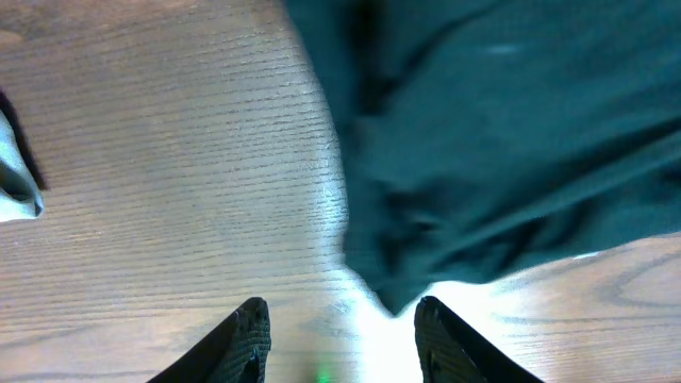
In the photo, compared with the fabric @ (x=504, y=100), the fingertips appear lower.
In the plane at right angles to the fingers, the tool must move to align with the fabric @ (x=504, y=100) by 8 centimetres right and 4 centimetres up.
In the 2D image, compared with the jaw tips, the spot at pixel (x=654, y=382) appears lower.
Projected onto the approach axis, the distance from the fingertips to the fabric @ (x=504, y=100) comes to 9 centimetres.
